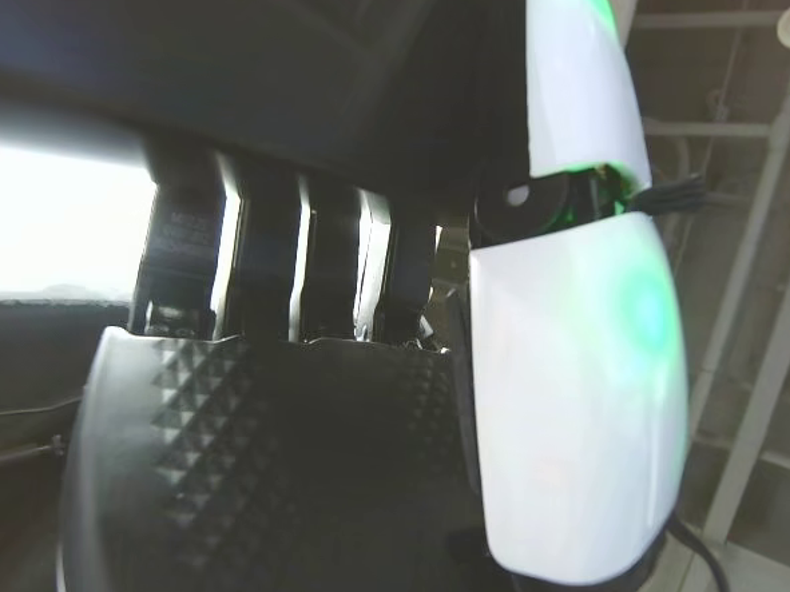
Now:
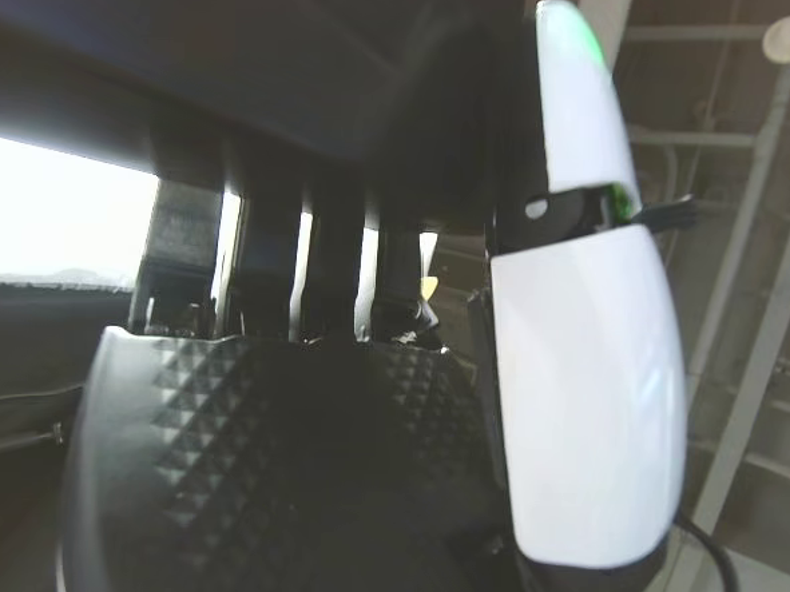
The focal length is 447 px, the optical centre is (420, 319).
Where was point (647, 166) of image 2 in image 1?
[658, 159]
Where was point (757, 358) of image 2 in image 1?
[773, 354]
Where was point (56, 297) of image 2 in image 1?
[50, 311]
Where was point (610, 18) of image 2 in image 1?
[620, 3]
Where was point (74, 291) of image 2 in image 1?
[64, 306]
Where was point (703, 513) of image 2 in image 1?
[718, 513]
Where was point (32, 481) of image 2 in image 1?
[31, 494]
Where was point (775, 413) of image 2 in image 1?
out of view
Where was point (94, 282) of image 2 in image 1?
[83, 297]
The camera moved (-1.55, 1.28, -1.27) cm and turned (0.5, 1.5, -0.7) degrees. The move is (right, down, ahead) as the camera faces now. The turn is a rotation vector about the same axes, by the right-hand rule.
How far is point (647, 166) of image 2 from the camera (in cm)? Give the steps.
In image 1: (658, 159)
Lens distortion: small
With the camera's turn undone = (658, 159) rotated by (-0.5, -1.5, 0.7) degrees = (644, 168)
Disparity in x = 644 - 647 = -3 px, too small to triangulate
Depth: about 235.6 cm
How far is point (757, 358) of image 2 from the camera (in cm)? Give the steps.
In image 1: (773, 354)
Lens distortion: too large to triangulate
Depth: about 210.8 cm
